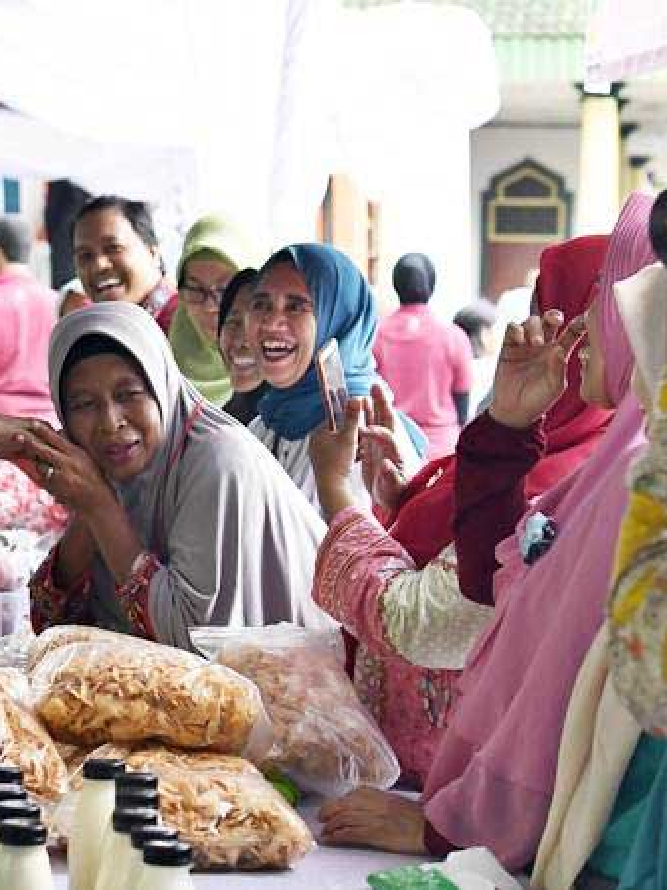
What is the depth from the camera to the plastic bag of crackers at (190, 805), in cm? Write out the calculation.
Edges: (88, 755), (312, 847)
Real span across the view ≈ 28.9 cm
Span in the image = √((312 − 88)² + (847 − 755)²) = 242 px
Focal length ≈ 2120 px
Depth = focal length × real span ÷ span in the image = 2120 × 28.9 ÷ 242 = 253.2 cm
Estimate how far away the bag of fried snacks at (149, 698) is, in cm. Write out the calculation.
Edges: (29, 684), (261, 695)
Real span across the view ≈ 30.6 cm
Span in the image = √((261 − 29)² + (695 − 684)²) = 232 px
Depth = focal length × real span ÷ span in the image = 2120 × 30.6 ÷ 232 = 279.6 cm
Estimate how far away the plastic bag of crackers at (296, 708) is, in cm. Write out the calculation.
Edges: (190, 631), (394, 784)
Real span across the view ≈ 35.2 cm
Span in the image = √((394 − 190)² + (784 − 631)²) = 255 px
Depth = focal length × real span ÷ span in the image = 2120 × 35.2 ÷ 255 = 292.6 cm
